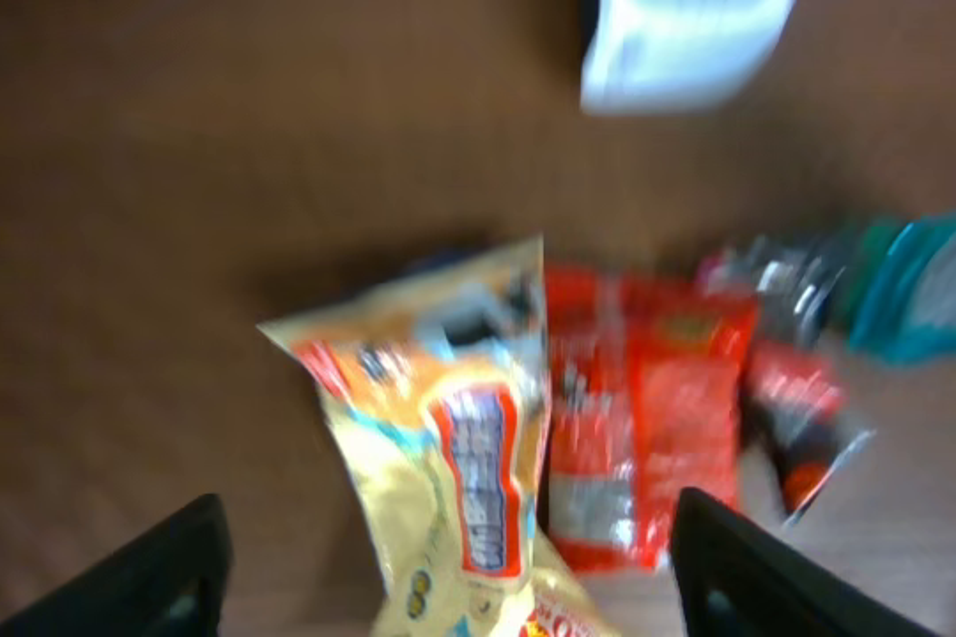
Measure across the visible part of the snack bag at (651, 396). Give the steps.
Physical size ≈ 14.4 cm
Edges: (651, 280), (651, 570)
Apparent size = 570 - 280 = 290 px
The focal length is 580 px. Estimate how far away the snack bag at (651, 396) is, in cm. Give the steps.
Depth = focal length * physical size / apparent size = 580 * 14.4 / 290 = 28.8 cm
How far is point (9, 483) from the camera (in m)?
0.29
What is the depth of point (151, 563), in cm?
7.1
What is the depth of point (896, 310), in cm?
28.5
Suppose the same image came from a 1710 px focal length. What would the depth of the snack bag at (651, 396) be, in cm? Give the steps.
Depth = focal length * physical size / apparent size = 1710 * 14.4 / 290 = 84.9 cm
